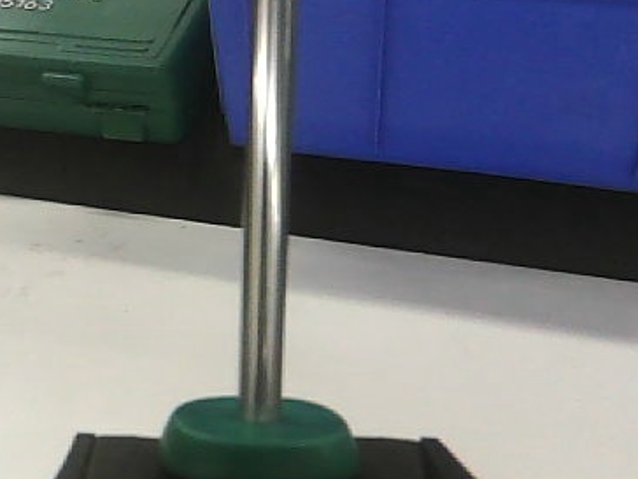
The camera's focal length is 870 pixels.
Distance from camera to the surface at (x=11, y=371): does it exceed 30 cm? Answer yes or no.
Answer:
Yes.
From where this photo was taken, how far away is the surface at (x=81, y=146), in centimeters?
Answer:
73.6 cm.
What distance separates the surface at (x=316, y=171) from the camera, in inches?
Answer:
27.8 in.
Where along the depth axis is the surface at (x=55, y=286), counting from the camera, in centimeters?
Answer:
65.1 cm.
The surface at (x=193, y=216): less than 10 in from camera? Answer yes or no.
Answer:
No.
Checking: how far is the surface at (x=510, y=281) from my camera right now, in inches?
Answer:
25.9 in.
